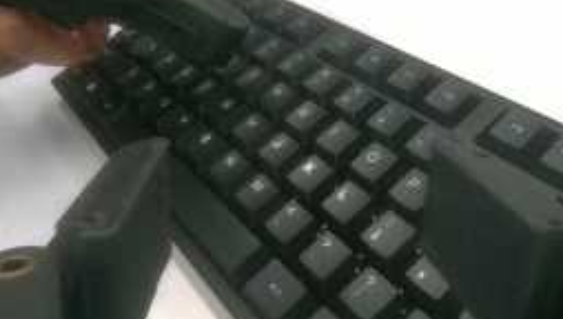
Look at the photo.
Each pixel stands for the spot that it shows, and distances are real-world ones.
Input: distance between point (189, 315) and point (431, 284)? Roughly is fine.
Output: About 3 inches.
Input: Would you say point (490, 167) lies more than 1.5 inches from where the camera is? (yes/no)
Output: yes
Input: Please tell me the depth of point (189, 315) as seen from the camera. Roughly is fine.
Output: Roughly 7 inches.
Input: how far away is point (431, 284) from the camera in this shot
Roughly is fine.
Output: Somewhere near 6 inches.
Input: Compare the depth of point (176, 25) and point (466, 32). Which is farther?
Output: It would be point (466, 32).
